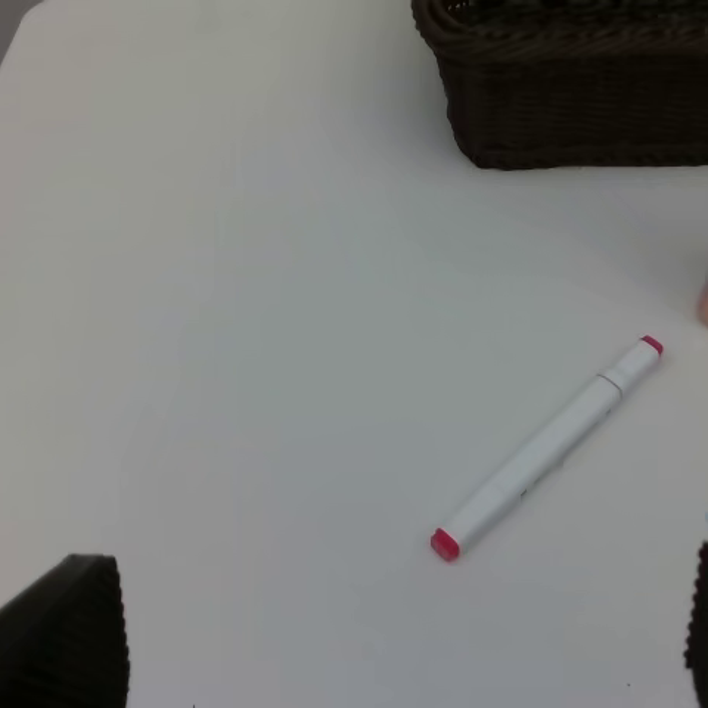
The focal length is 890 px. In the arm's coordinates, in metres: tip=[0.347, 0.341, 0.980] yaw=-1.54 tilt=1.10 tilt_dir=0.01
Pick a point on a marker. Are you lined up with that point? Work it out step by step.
Marker: pixel (547, 447)
Going straight down, the gripper lands: below the image
Gap right in the image ≈ 0.075 m
Gap up in the image ≈ 0.162 m
Image right, in the arm's axes = (cos(yaw), sin(yaw)) = (cos(-1.54), sin(-1.54)) = (0.031, -1.000)
Image up, in the arm's axes = (-sin(yaw), cos(yaw)) = (1.000, 0.031)
Move = gap right · image right + gap up · image up = 0.075 · (0.031, -1.000) + 0.162 · (1.000, 0.031) = (0.164, -0.070) m
Target = tip + move = (0.347, 0.341) + (0.164, -0.070) = (0.511, 0.271) m
Length of the move = √(0.164² + (-0.070)²) = 0.178 m
Lined up (within 0.02 m)? 0.178 ≥ 0.02, so no
